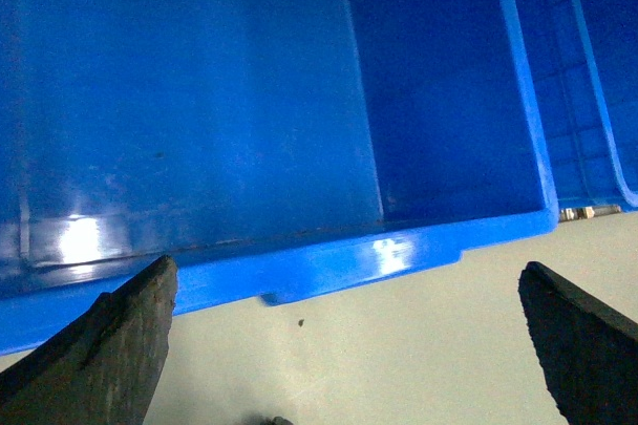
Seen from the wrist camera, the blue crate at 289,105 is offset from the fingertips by 2.4 cm left.
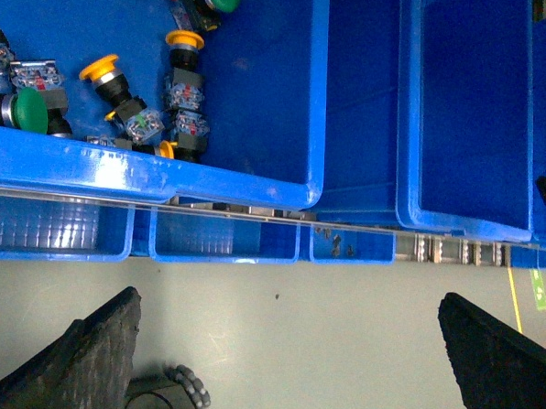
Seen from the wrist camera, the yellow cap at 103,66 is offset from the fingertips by 14.1 cm left.
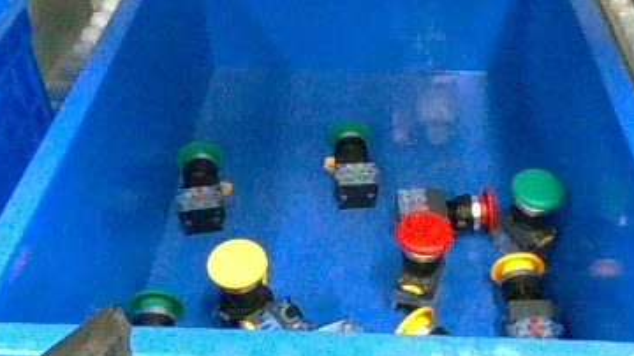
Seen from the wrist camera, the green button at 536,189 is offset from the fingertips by 13.3 cm right.
